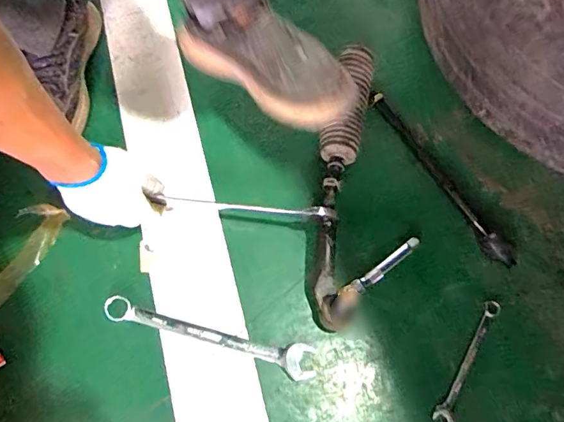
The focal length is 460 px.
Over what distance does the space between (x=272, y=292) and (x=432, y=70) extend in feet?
1.40

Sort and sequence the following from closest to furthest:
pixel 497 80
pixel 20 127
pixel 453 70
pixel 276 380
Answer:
pixel 20 127, pixel 276 380, pixel 497 80, pixel 453 70

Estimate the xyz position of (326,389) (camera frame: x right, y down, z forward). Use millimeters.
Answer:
(51, 206, 536)

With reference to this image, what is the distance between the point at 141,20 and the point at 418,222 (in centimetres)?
51.9

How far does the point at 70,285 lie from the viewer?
22.14 inches

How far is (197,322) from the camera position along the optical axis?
1.826 feet

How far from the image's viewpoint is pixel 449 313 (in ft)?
1.90

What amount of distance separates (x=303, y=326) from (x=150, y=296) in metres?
0.19

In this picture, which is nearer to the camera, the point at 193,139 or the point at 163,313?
the point at 163,313

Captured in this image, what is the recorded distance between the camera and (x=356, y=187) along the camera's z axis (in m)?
0.65

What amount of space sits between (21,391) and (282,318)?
11.77 inches

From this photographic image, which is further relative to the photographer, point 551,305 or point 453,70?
point 453,70

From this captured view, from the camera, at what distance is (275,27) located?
0.54 metres

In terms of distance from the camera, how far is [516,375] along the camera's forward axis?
55.6cm

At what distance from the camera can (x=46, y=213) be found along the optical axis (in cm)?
57.9

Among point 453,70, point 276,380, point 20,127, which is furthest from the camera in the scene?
point 453,70

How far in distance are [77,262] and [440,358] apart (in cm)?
45.7

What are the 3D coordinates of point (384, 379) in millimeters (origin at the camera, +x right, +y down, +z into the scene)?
(120, 197, 545)

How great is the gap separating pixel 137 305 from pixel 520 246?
49.4cm

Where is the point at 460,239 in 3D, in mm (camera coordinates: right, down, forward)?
(232, 37, 609)

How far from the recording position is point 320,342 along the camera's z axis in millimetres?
554

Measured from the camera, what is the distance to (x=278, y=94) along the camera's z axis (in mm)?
534
